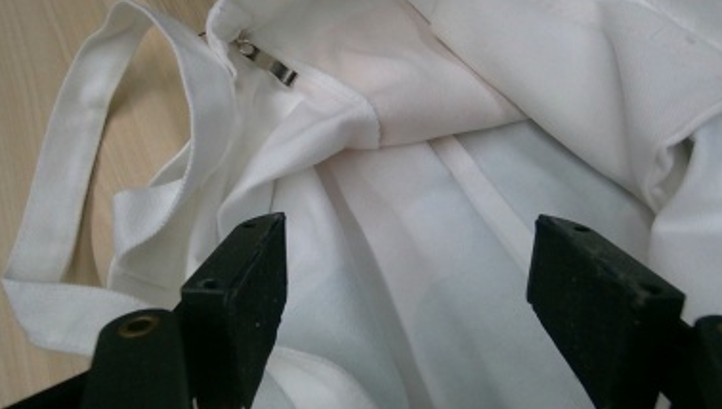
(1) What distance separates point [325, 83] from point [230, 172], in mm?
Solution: 62 mm
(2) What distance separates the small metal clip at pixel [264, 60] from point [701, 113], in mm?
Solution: 186 mm
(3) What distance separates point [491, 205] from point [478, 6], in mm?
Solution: 95 mm
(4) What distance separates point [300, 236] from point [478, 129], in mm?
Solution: 103 mm
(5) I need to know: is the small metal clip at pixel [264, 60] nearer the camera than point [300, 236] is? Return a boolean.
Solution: false
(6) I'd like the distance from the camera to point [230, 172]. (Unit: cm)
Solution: 18.1 cm
